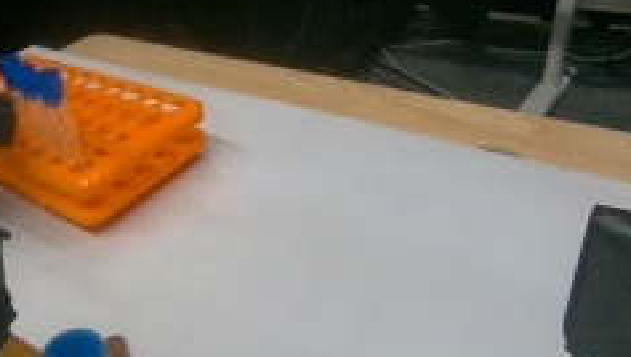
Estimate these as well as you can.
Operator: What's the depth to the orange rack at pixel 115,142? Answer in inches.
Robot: About 15.1 in.
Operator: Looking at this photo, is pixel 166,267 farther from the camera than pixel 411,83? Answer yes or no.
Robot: No.
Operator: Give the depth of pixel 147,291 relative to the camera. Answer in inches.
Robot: About 13.1 in.
